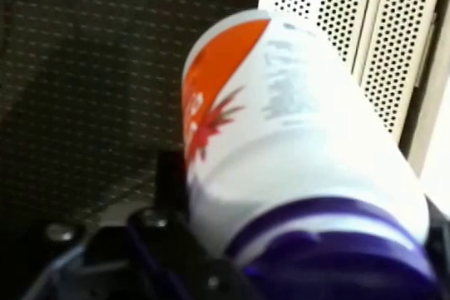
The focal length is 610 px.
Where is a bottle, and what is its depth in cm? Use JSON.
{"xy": [309, 209], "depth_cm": 11.8}
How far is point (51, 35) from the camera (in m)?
1.22
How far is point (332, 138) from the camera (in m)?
0.13
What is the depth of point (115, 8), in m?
1.16
